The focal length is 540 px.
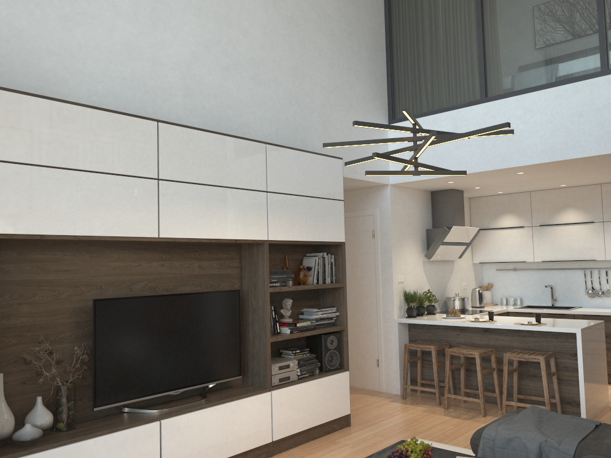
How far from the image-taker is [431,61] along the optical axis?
19.9ft

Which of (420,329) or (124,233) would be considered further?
(420,329)

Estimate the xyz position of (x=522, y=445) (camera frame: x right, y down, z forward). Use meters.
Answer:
(1.30, 1.30, 3.26)

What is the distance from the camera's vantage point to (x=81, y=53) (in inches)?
144

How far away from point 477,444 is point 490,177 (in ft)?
10.8

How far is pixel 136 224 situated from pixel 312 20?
3.09 metres

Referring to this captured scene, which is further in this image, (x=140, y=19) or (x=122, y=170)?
(x=140, y=19)

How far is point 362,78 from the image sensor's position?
6.06m

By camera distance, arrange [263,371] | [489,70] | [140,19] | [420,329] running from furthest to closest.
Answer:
[420,329]
[489,70]
[263,371]
[140,19]

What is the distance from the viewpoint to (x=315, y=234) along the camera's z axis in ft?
15.7

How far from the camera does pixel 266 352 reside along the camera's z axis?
429 centimetres

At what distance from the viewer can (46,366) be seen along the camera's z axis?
334 centimetres

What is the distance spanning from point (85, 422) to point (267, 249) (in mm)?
1769

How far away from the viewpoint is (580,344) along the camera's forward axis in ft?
16.1

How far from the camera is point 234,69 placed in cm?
466

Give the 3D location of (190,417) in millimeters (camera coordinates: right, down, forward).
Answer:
(-782, 1279, 3689)

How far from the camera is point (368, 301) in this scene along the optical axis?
6.47m

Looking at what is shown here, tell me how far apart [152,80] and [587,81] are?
150 inches

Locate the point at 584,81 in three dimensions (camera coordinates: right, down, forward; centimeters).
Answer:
(254, -134, 495)

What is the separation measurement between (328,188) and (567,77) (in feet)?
8.14

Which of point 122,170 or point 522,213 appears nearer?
point 122,170

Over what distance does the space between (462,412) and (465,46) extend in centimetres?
378

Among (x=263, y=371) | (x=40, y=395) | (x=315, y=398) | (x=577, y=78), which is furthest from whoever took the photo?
(x=577, y=78)
